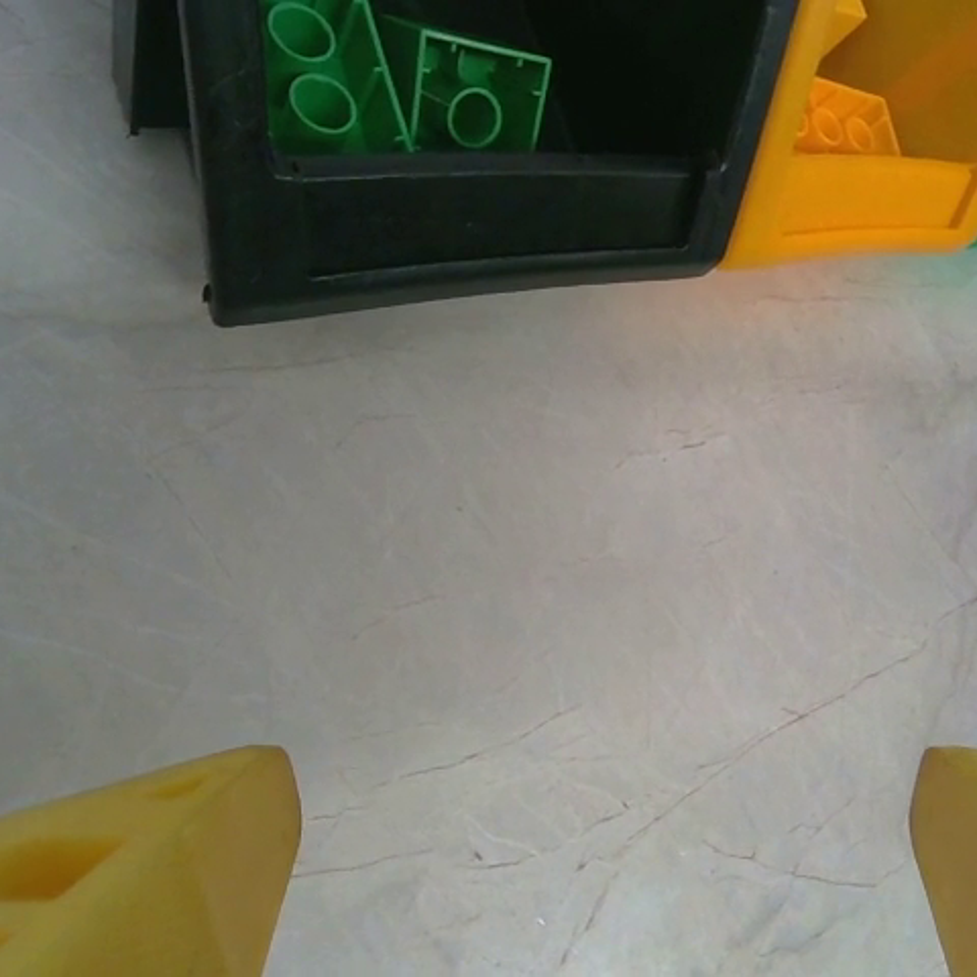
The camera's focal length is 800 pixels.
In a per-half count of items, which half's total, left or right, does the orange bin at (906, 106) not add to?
Left
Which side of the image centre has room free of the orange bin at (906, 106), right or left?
Left
